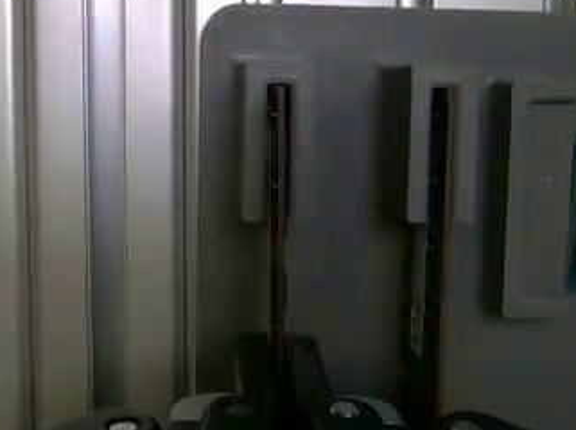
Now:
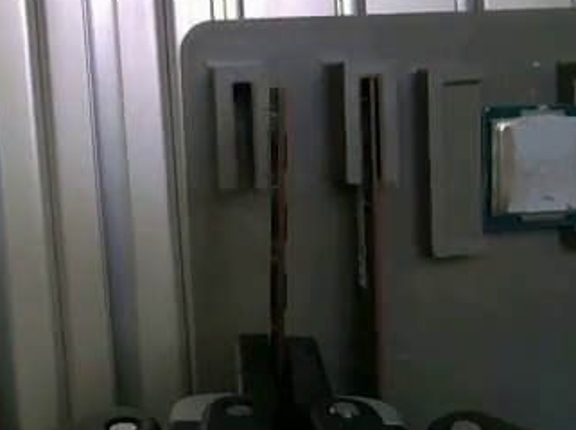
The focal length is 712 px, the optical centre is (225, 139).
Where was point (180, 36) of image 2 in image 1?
[201, 19]
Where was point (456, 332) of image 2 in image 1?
[521, 411]
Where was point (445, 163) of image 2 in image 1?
[527, 201]
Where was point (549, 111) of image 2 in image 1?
out of view
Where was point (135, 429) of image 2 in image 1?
on the gripper
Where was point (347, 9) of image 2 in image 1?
out of view
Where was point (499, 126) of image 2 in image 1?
out of view
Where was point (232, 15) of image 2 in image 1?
out of view
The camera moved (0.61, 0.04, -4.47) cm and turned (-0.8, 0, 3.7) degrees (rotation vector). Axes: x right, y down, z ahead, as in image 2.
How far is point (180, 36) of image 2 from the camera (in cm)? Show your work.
Same point in image 1: (201, 19)
Lens distortion: small
Corrected for the turn = (201, 19) rotated by (0.8, 0, -3.7) degrees = (193, 11)
Shift in y = 11 - 36 = -25 px
Pixels from centre = 11 - 139 = -128 px
Depth = (focal length × move down - pixels from centre × move ahead) / shift = (712 × 0.04 - (-128) × (-4.47)) / (-25) = (28.48 - 572.16) / (-25) = -543.68 / (-25) = 21.7 cm
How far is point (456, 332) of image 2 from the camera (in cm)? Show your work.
Same point in image 1: (521, 411)
Lens distortion: small
Corrected for the turn = (521, 411) rotated by (0.8, 0, -3.7) degrees = (536, 380)
Shift in x = 536 - 456 = 80 px
Pixels from centre = 536 - 225 = 311 px
Depth = (focal length × move right - pixels from centre × move ahead) / shift = (712 × 0.61 - 311 × (-4.47)) / 80 = (434.32 - (-1390.17)) / 80 = 1824.49 / 80 = 22.8 cm
